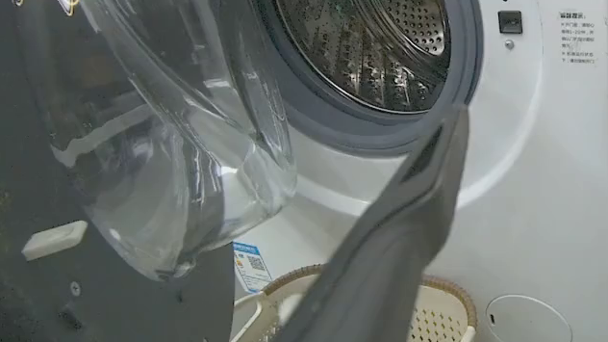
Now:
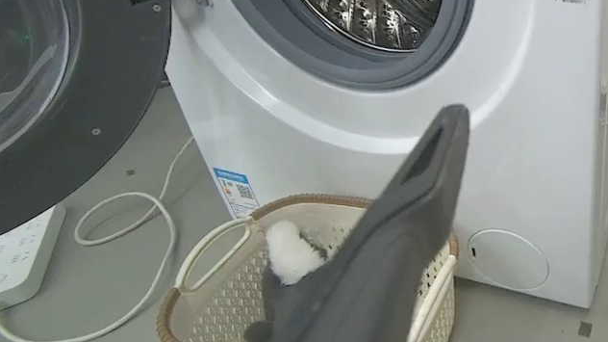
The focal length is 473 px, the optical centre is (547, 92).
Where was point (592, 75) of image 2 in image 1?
[605, 133]
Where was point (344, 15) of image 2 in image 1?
[352, 77]
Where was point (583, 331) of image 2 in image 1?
out of view
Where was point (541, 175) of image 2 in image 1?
[558, 236]
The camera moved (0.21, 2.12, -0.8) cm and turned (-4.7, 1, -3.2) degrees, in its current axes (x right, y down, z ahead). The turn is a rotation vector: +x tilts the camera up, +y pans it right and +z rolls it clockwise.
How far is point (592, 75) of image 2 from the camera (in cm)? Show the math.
In image 1: (605, 133)
Lens distortion: small
Corrected for the turn = (605, 133) rotated by (4.7, -1, 3.2) degrees = (595, 97)
Parallax in y = 97 - 75 = 22 px
Pixels from centre = 97 - 92 = 5 px
Depth = (focal length · move down - pixels from centre · move ahead) / parallax = (473 · 2.12 - 5 · (-0.8)) / 22 = (1002.76 - (-4)) / 22 = 1006.76 / 22 = 45.8 cm
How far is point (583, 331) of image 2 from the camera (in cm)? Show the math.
In image 1: out of view, so can't triangulate
Depth by eye ≈ 63.4 cm
